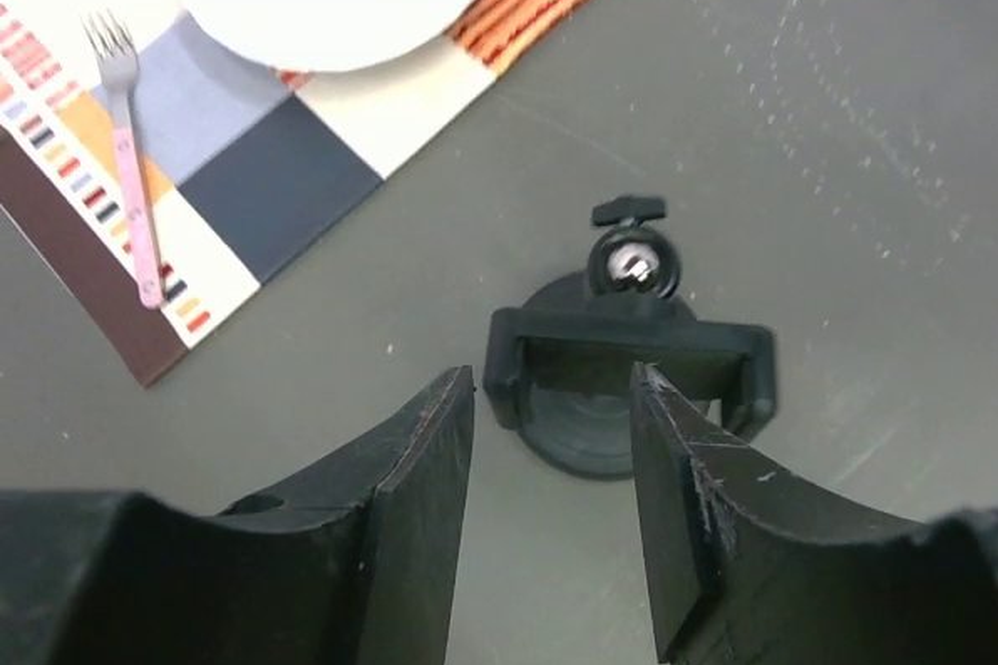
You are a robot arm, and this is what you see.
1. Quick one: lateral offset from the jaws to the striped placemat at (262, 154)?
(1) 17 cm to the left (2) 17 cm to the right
(1)
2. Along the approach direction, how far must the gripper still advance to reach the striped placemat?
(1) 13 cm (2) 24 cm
(2)
